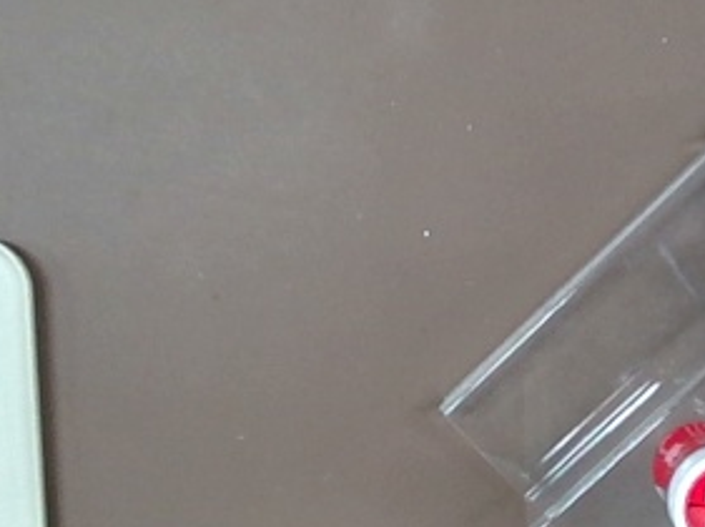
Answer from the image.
What's the depth of the spot at pixel column 206, row 146 in this frame? Somewhere near 24.3 inches.
camera to the spot at pixel column 535, row 23 distance pls Its depth is about 22.8 inches.
What distance separates the spot at pixel column 615, row 309 from the camera? Estimated at 22.6 inches.
